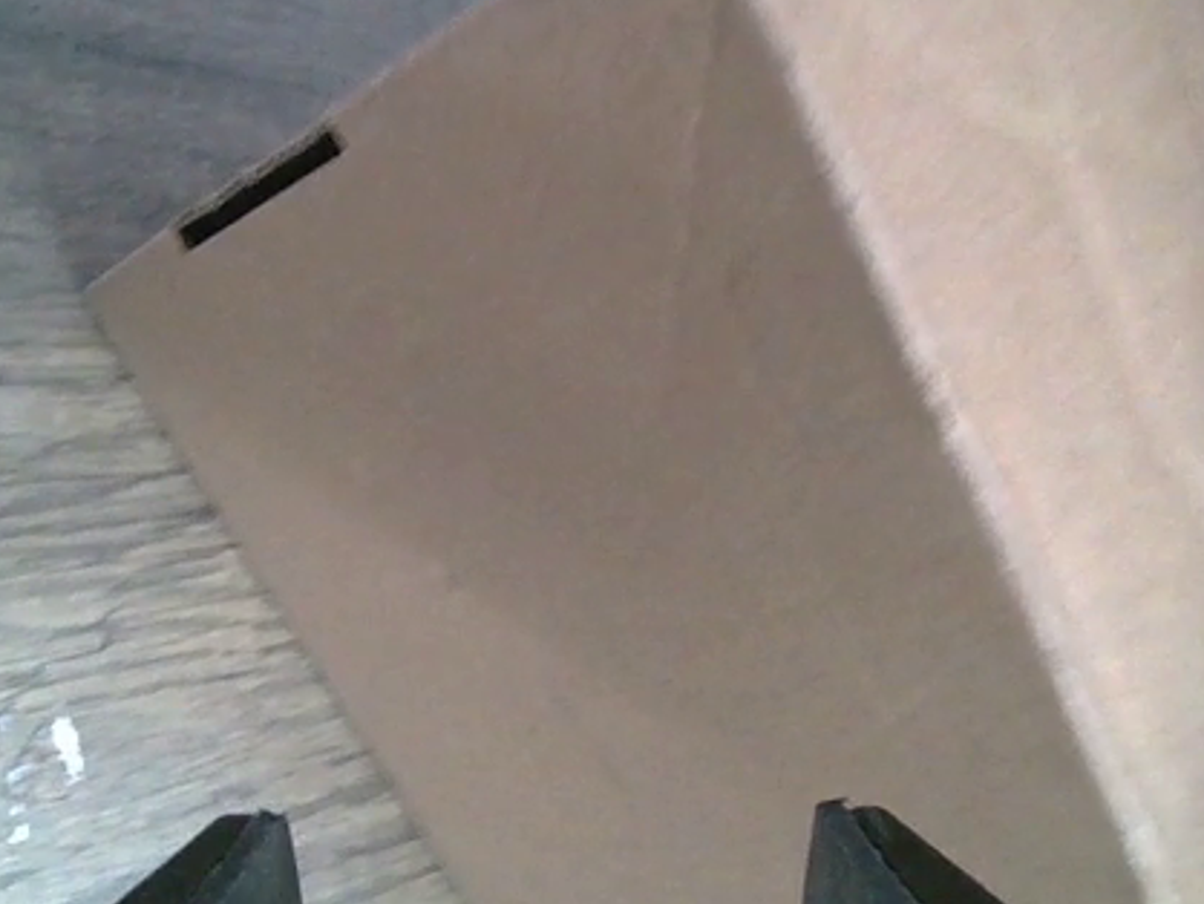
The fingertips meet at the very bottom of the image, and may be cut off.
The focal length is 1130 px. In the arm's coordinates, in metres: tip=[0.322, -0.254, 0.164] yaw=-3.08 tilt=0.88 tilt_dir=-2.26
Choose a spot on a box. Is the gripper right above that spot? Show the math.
Box: at (750, 395)
Going straight down, the gripper lands at: (39, 753)
Offset right in the picture ≈ 0.017 m
Offset up in the picture ≈ 0.042 m
Picture right, in the arm's axes = (cos(yaw), sin(yaw)) = (cos(-3.08), sin(-3.08)) = (-0.998, -0.062)
Picture up, in the arm's axes = (-sin(yaw), cos(yaw)) = (0.062, -0.998)
Move = offset right × picture right + offset up × picture up = 0.017 × (-0.998, -0.062) + 0.042 × (0.062, -0.998) = (-0.014, -0.043) m
New position = tip + move = (0.322, -0.254) + (-0.014, -0.043) = (0.308, -0.297) m
Distance to move = √((-0.014)² + (-0.043)²) = 0.045 m
Lined up (within 0.02 m)? 0.045 ≥ 0.02, so no
